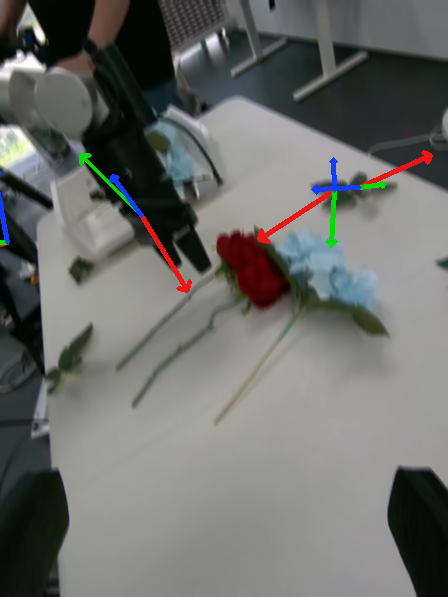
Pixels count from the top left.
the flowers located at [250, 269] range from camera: 53 cm
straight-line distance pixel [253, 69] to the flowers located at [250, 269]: 312 cm
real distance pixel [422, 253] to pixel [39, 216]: 301 cm
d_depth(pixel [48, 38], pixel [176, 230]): 60 cm
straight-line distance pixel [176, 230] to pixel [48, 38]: 102 cm
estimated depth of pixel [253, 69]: 302 cm
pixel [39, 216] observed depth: 290 cm
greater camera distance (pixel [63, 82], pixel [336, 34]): pixel [336, 34]
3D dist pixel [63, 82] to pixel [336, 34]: 292 cm
